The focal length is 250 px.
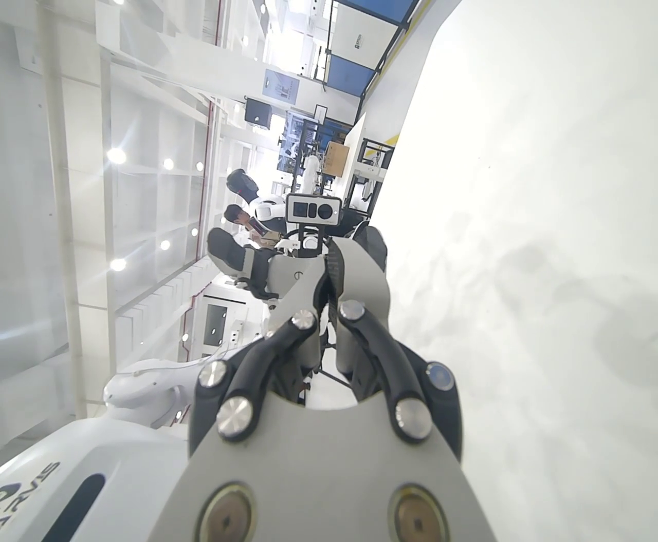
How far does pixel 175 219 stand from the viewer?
14.868 feet

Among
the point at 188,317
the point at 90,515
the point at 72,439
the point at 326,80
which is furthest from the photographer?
the point at 188,317

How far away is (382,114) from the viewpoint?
321.7 cm

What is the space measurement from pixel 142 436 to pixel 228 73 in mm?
4644

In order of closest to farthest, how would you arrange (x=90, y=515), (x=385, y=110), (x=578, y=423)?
(x=578, y=423) → (x=90, y=515) → (x=385, y=110)

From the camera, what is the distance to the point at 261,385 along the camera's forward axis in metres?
0.068

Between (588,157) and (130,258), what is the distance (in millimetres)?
5047

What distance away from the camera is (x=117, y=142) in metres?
3.184

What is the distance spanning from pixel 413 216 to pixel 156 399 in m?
0.586

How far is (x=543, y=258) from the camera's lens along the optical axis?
0.180m

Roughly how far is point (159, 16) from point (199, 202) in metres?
2.910

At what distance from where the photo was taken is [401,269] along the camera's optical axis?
40.7 cm

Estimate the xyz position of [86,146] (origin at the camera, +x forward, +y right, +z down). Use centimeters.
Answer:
(268.8, -292.0, -133.0)

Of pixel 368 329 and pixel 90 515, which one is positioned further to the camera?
pixel 90 515

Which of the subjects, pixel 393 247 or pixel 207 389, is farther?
pixel 393 247

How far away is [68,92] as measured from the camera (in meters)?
2.495

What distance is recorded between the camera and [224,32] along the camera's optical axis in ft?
12.879

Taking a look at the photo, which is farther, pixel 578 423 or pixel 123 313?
pixel 123 313

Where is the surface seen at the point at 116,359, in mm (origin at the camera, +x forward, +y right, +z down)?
(3602, -3427, 1598)

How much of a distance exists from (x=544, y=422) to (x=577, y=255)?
0.115 m

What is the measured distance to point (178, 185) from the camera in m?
4.402

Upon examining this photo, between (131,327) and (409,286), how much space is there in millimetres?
4990

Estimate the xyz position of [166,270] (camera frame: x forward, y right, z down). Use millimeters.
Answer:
(4567, -3317, 225)
